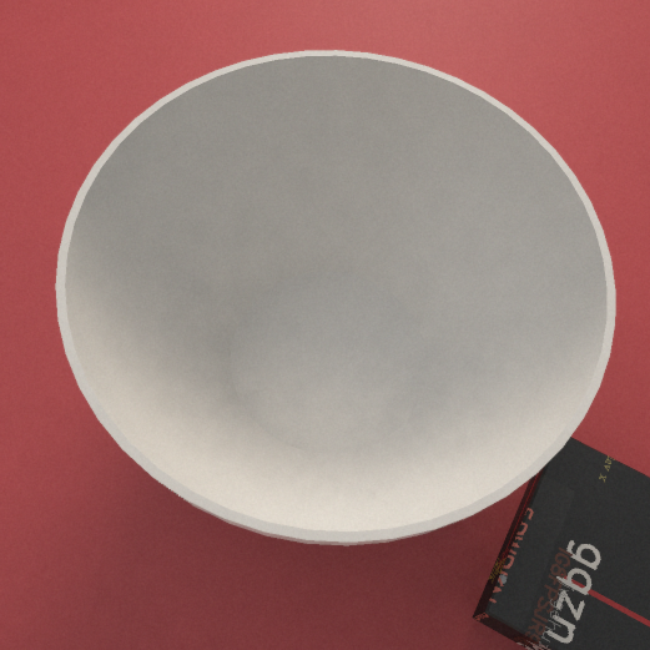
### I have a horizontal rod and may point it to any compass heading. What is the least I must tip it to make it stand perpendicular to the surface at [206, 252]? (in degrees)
37

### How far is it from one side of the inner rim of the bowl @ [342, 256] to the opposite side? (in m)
0.155

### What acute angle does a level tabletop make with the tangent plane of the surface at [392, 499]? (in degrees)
57

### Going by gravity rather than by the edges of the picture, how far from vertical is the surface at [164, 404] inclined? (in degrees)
34

